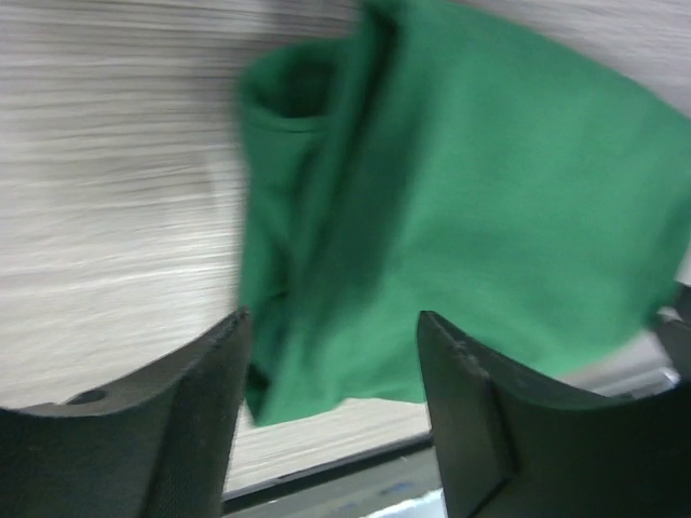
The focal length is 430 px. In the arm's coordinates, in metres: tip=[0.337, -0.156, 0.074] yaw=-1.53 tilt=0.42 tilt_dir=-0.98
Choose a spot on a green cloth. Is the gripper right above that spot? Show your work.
Green cloth: pixel (449, 164)
Spot straight below the gripper: (308, 257)
Gap right in the image ≈ 0.054 m
Gap up in the image ≈ 0.037 m
Image right, in the arm's axes = (cos(yaw), sin(yaw)) = (cos(-1.53), sin(-1.53)) = (0.041, -0.999)
Image up, in the arm's axes = (-sin(yaw), cos(yaw)) = (0.999, 0.041)
Move = gap right × image right + gap up × image up = 0.054 × (0.041, -0.999) + 0.037 × (0.999, 0.041) = (0.039, -0.052) m
New position = tip + move = (0.337, -0.156) + (0.039, -0.052) = (0.376, -0.208) m
Length of the move = √(0.039² + (-0.052)²) = 0.065 m
Lined up (within 0.02 m)? 0.065 ≥ 0.02, so no
